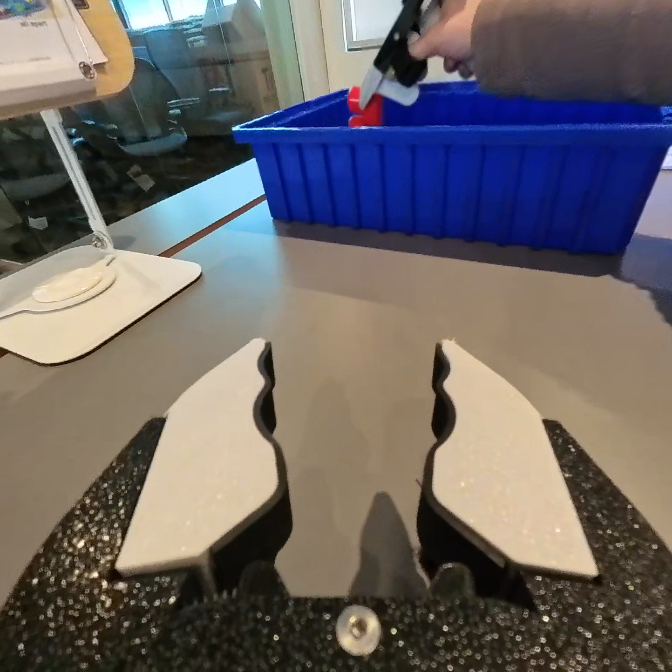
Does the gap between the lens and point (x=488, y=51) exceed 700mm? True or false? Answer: false
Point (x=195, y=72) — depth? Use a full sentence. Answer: Point (x=195, y=72) is at a depth of 3796mm.
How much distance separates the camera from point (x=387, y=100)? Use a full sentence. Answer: From the lens, point (x=387, y=100) is about 579mm away.
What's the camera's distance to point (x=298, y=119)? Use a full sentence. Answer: Point (x=298, y=119) has a depth from the camera of 517mm.
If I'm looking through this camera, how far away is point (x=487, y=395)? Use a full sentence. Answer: The estimated depth of point (x=487, y=395) from the camera is 96mm.
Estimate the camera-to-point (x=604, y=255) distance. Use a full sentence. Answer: The camera is separated from point (x=604, y=255) by 333mm.
